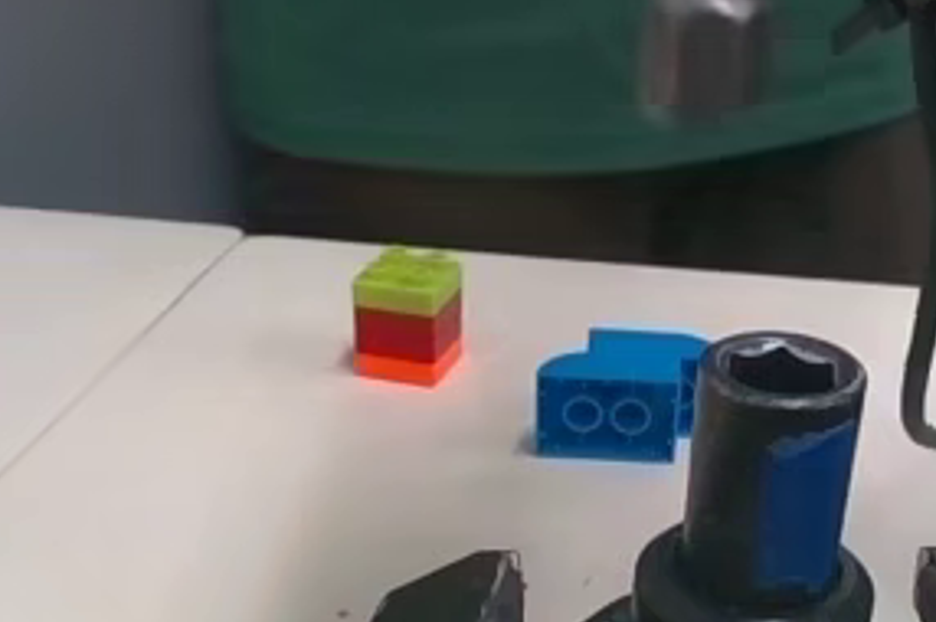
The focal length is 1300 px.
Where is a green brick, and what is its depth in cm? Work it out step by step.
Position in the image: (407, 283)
Endpoints: (362, 278), (459, 287)
Size in pixels = sqrt((459 - 362)^2 + (287 - 278)^2) = 97 px
Actual size: about 3.5 cm
Distance = focal length * actual size / size in pixels = 1300 * 3.5 / 97 = 46.9 cm
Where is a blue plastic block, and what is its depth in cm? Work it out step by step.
Position in the image: (603, 404)
Endpoints: (608, 355), (608, 459)
Size in pixels = 459 - 355 = 104 px
Actual size: about 3.5 cm
Distance = focal length * actual size / size in pixels = 1300 * 3.5 / 104 = 43.8 cm
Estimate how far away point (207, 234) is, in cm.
62.9
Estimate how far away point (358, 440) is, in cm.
44.1
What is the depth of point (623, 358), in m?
0.427
